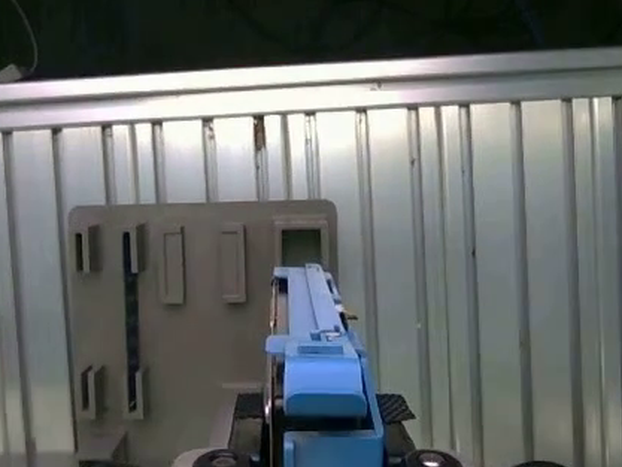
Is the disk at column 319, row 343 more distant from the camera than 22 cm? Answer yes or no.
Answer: No
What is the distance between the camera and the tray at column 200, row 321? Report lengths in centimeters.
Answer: 45.9 cm
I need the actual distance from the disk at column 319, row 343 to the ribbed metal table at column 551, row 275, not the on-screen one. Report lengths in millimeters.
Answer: 376 mm
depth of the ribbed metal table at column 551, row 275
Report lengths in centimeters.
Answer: 47.4 cm
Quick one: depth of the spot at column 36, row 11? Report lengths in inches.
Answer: 48.7 in
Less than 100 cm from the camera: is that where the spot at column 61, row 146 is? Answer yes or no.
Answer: Yes
